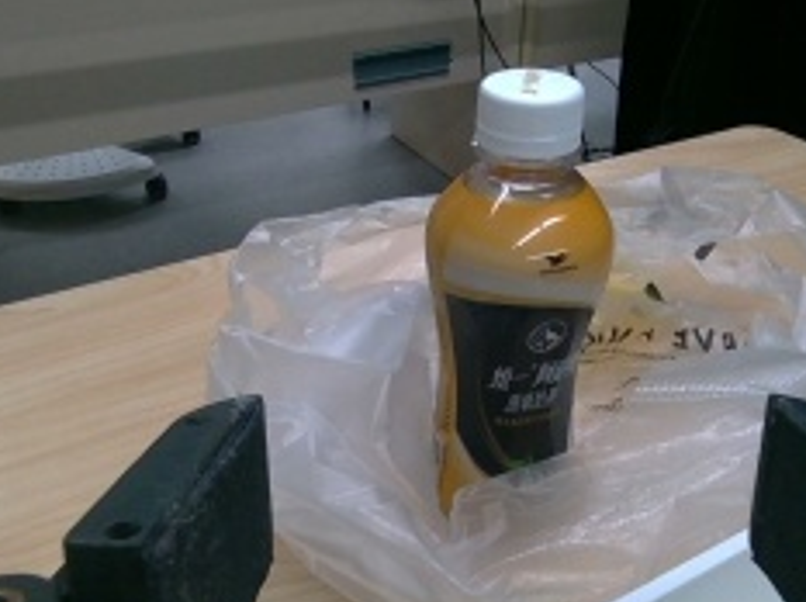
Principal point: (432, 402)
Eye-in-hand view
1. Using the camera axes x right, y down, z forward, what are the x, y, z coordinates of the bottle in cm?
(2.5, -4.7, 21.3)
